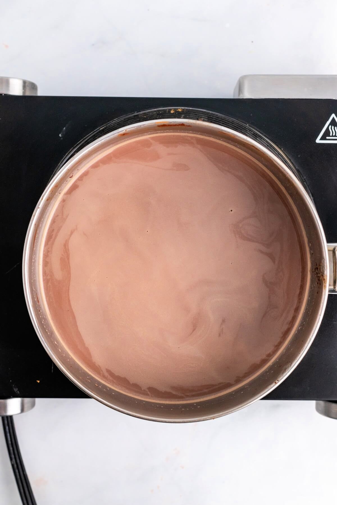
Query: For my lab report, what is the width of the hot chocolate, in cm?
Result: ~17.5 cm
